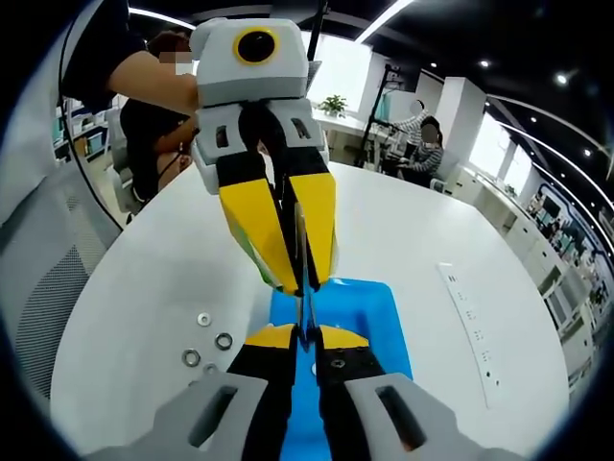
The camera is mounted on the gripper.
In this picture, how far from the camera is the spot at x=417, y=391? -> I'd estimate 4.5 centimetres.
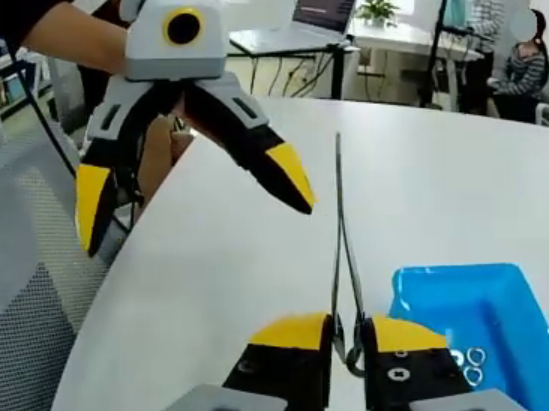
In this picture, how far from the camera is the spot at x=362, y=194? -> I'd estimate 40.0 centimetres.
